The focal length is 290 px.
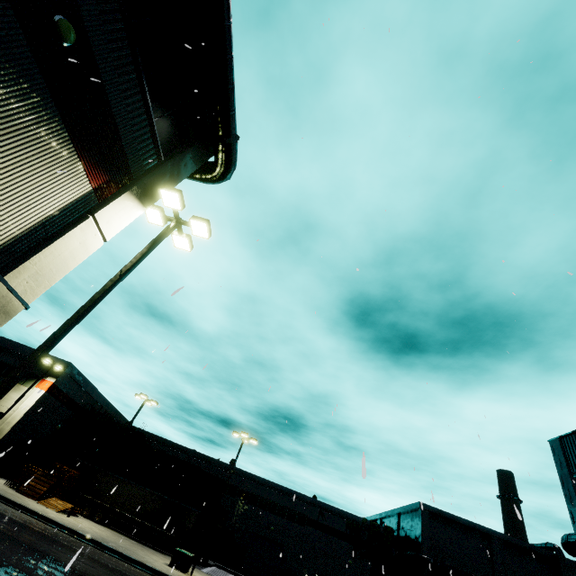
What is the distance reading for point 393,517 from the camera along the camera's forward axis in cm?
5416

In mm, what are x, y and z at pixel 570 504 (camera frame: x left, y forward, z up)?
(-18170, 18547, -13939)

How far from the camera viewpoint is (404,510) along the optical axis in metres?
48.6

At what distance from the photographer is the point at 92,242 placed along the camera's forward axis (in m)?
7.80

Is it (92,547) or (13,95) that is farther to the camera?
(92,547)

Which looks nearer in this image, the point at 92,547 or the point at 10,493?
the point at 92,547

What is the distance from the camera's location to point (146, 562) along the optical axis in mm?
18797

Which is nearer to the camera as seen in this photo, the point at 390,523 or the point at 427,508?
the point at 427,508

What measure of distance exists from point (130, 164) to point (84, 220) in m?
2.33

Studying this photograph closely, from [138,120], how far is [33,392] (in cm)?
3477

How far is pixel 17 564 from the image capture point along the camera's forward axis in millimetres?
10305

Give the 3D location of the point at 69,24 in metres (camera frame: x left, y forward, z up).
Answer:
(4.44, 5.86, 5.36)

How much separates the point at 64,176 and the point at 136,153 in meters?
2.45

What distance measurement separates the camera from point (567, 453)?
1994cm

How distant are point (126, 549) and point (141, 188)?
81.9 ft

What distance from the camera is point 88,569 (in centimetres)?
1333

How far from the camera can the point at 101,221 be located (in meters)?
7.88

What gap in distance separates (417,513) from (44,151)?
61.8 m

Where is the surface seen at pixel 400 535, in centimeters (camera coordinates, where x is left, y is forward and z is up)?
(-1936, 4938, -4251)

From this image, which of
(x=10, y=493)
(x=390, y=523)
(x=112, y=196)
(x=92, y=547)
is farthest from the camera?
(x=390, y=523)

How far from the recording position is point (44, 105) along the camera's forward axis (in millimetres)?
5973

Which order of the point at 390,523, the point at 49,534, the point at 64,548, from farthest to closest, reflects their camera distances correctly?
the point at 390,523
the point at 49,534
the point at 64,548

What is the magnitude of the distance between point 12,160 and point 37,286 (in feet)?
8.87
